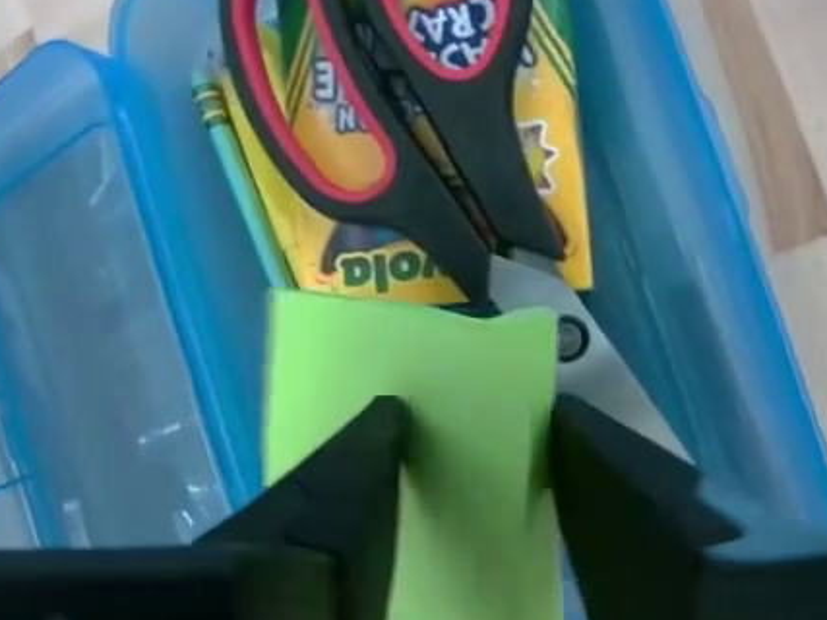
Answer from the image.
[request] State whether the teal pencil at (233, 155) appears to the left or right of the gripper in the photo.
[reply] left
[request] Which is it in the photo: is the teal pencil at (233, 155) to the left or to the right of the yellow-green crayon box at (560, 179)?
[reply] left
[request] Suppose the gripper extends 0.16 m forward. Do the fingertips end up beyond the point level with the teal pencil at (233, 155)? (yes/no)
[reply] yes
